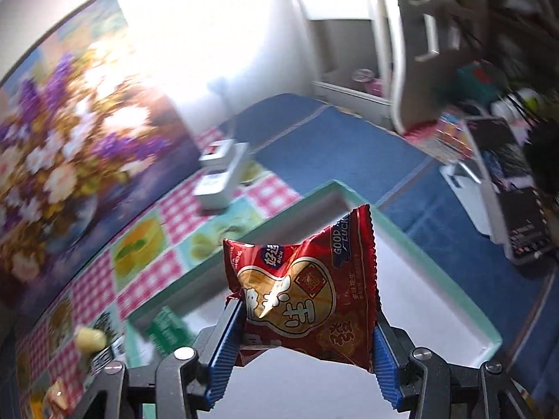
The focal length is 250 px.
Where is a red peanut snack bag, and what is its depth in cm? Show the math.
Location: (310, 296)
Opposite edges: (245, 303), (376, 287)
Apparent span = √((376 − 245)² + (303 − 287)²) = 132 px
Actual span ≈ 5.4 cm
Distance from the camera = focal length × actual span ÷ apparent span = 250 × 5.4 ÷ 132 = 10.2 cm
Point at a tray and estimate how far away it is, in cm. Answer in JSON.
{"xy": [294, 417], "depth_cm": 16.7}
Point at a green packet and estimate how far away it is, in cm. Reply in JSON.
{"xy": [167, 331], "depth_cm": 21.0}
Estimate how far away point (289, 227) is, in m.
0.271
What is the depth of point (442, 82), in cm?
32.1
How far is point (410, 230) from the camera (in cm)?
24.4
